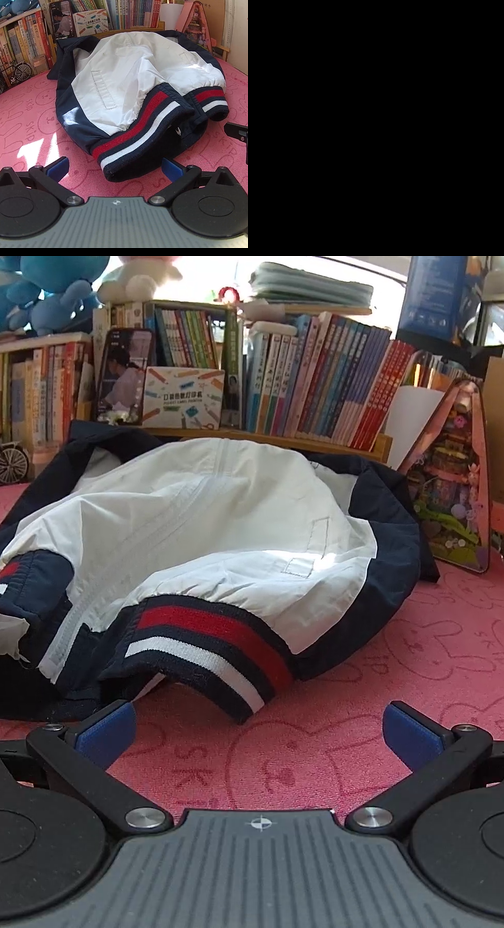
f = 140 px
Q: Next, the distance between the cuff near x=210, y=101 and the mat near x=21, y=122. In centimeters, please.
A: 34.1
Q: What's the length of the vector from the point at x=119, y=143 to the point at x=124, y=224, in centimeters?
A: 10.4
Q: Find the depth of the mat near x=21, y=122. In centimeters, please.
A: 23.9
